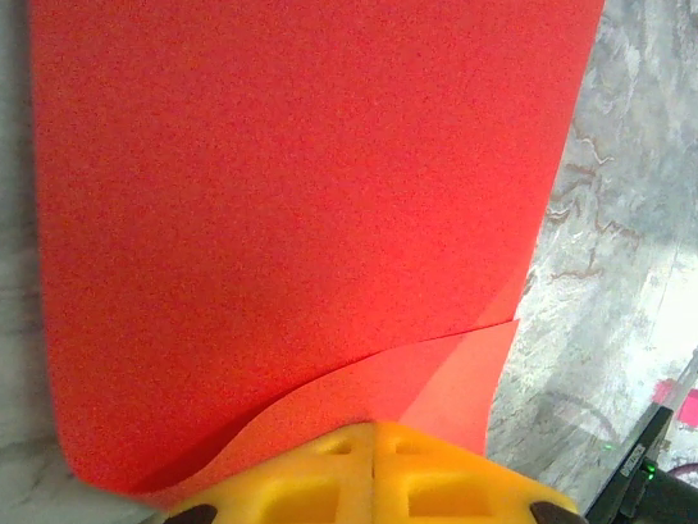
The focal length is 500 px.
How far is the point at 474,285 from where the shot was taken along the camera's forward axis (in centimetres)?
10.4

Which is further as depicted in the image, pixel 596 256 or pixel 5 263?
pixel 596 256

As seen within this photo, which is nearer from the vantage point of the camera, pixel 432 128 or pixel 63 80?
pixel 63 80

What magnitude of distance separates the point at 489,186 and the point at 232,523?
71mm

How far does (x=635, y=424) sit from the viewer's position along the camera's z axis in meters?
0.35

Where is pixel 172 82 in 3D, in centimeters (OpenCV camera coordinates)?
(-1.7, -1.7, 4.8)

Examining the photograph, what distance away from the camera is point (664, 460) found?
1.551 feet

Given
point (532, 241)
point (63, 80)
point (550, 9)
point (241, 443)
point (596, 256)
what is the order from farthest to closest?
point (596, 256)
point (532, 241)
point (550, 9)
point (241, 443)
point (63, 80)

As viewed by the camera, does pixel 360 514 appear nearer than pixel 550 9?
Yes

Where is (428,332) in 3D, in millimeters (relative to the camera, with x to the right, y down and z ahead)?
(15, 14, 97)

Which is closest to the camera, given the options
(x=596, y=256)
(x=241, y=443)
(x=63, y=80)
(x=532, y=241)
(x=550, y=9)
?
(x=63, y=80)

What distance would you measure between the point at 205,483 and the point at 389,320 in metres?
0.04

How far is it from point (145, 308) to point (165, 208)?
0.036 feet

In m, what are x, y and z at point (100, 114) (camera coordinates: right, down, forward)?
(-0.022, -0.013, 0.045)

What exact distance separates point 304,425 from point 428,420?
38mm

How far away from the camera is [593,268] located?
0.16m

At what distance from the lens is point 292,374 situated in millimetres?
73

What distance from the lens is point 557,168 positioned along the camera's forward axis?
0.12 metres

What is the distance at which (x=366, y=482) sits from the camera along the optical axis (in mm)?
68

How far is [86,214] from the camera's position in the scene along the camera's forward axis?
0.152ft

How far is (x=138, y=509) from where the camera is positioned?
0.06m

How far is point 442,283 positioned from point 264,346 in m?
0.04
